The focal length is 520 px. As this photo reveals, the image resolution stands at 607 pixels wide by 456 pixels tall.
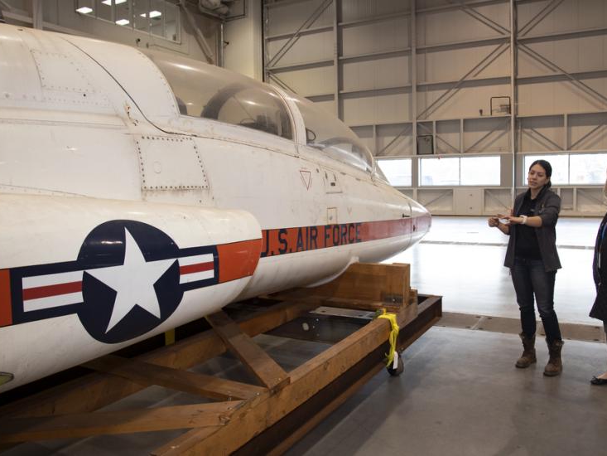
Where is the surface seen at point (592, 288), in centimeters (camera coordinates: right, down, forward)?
(402, 85, 713)

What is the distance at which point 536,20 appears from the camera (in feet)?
65.2

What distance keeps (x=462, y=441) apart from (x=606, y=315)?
57.9 inches

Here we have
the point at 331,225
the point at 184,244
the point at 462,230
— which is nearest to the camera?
the point at 184,244

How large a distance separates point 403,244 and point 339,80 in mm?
18851

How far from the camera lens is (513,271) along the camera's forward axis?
162 inches

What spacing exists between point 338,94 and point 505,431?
21.2m

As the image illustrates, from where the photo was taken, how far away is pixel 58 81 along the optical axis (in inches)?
104

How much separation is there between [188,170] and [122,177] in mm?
405

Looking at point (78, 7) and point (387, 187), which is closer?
point (387, 187)

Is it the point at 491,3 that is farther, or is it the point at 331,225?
the point at 491,3

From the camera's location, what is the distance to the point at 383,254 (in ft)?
17.1

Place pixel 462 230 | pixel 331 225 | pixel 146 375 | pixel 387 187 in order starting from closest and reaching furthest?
pixel 146 375, pixel 331 225, pixel 387 187, pixel 462 230

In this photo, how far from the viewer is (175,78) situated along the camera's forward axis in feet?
10.7

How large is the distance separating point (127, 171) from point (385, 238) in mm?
2924

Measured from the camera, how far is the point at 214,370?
4259 mm

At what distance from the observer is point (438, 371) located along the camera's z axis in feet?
13.6

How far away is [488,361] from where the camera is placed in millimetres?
4358

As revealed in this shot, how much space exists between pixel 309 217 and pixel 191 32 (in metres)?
19.6

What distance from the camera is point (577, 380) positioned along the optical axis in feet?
12.8

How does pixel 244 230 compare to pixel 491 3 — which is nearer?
pixel 244 230

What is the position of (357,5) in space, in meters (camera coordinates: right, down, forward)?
(2.35, -9.68, 22.67)

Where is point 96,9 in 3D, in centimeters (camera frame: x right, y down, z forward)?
(-644, -680, 1650)
